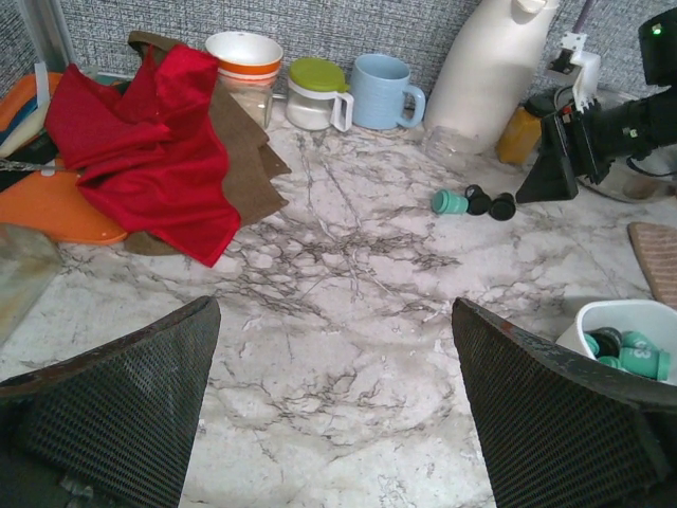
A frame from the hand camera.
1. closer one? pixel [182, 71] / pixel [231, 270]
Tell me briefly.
Pixel [231, 270].
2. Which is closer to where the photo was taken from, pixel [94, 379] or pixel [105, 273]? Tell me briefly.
Going with pixel [94, 379].
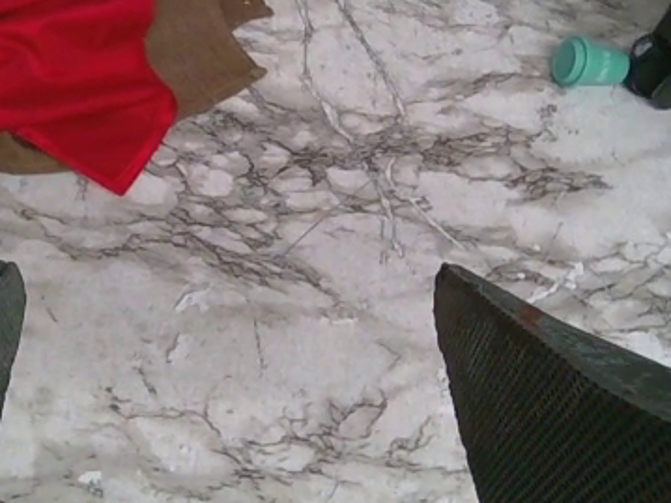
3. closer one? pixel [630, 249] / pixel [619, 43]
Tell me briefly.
Pixel [630, 249].
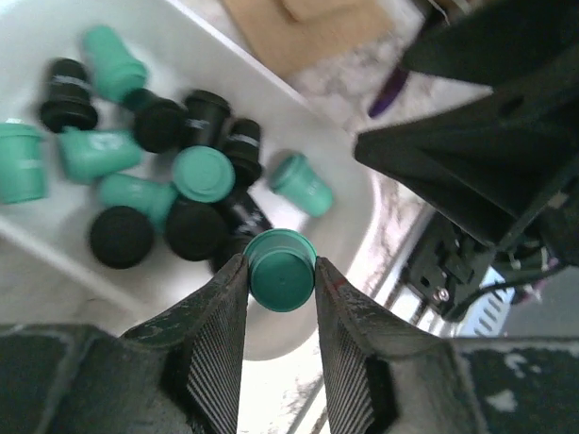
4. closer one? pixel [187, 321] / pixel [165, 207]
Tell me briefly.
Pixel [187, 321].
